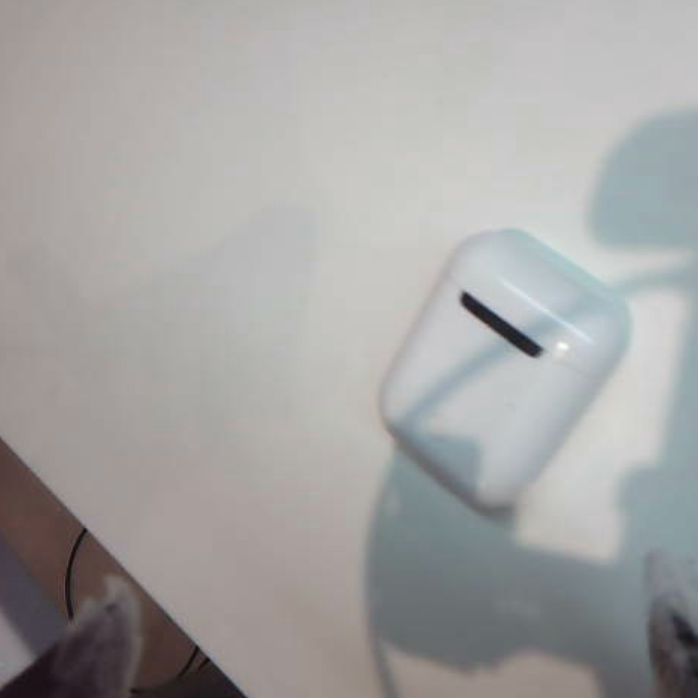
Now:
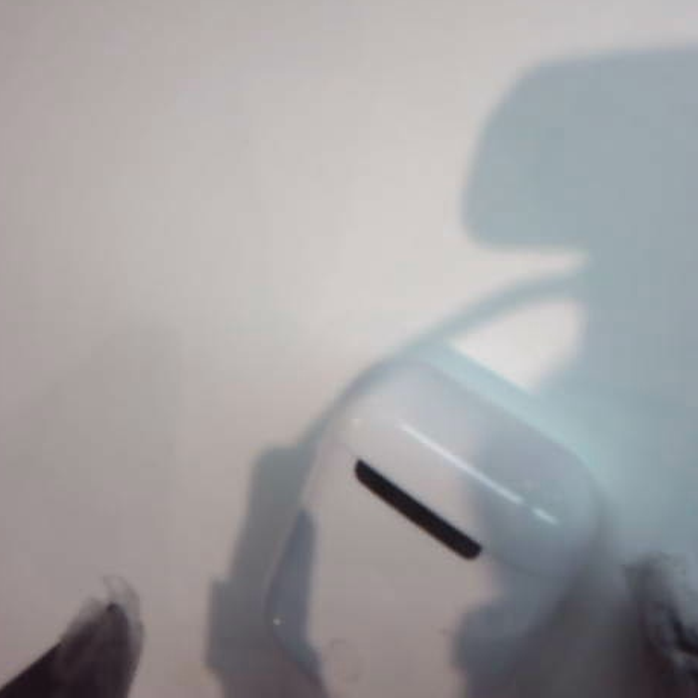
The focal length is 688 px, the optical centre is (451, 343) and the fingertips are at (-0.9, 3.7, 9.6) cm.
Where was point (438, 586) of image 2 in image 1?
[510, 374]
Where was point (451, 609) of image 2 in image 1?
[517, 390]
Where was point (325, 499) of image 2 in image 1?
[435, 316]
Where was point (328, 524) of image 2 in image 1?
[436, 332]
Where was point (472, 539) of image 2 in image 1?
[539, 345]
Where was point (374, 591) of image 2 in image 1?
[463, 377]
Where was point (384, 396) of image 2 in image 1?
[486, 250]
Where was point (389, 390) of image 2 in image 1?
[489, 247]
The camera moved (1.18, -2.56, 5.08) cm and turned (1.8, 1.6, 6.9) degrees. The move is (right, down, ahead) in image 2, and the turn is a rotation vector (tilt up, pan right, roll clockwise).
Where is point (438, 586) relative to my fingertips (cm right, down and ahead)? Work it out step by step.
Match in image 1: (510, 374)
Lens distortion: small
With the camera's turn undone = (510, 374) rotated by (-1.8, -1.6, -6.9) degrees = (495, 389)
Parallax in y = 389 - 586 = -197 px
Pixels from centre = 389 - 343 = 46 px
Depth = (focal length * move down - pixels from centre * move ahead) / parallax = (688 * (-2.56) - 46 * 5.08) / (-197) = (-1761.28 - 233.68) / (-197) = -1994.96 / (-197) = 10.1 cm
Right of the camera = (x - centre x) * depth / focal length = (438 - 451) * 10.1 / 688 = -0.2 cm
Down from the camera = (y - centre y) * depth / focal length = (586 - 343) * 10.1 / 688 = 3.6 cm
Offset = (right, down, depth) - fingertips = (-0.2, 3.6, 10.1) - (-0.9, 3.7, 9.6) = (0.7, -0.1, 0.5) cm
Is that point where the fingertips would close? maybe
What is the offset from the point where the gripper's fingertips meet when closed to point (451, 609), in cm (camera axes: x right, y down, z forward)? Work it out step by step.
Match in image 1: (517, 390)
Lens distortion: small
With the camera's turn undone = (517, 390) rotated by (-1.8, -1.6, -6.9) degrees = (504, 404)
Parallax in y = 404 - 609 = -205 px
Pixels from centre = 404 - 343 = 61 px
Depth = (focal length * move down - pixels from centre * move ahead) / parallax = (688 * (-2.56) - 61 * 5.08) / (-205) = (-1761.28 - 309.88) / (-205) = -2071.16 / (-205) = 10.1 cm
Right of the camera = (x - centre x) * depth / focal length = (451 - 451) * 10.1 / 688 = 0.0 cm
Down from the camera = (y - centre y) * depth / focal length = (609 - 343) * 10.1 / 688 = 3.9 cm
Offset = (right, down, depth) - fingertips = (0.0, 3.9, 10.1) - (-0.9, 3.7, 9.6) = (0.9, 0.2, 0.5) cm
Is that point where the fingertips would close? yes
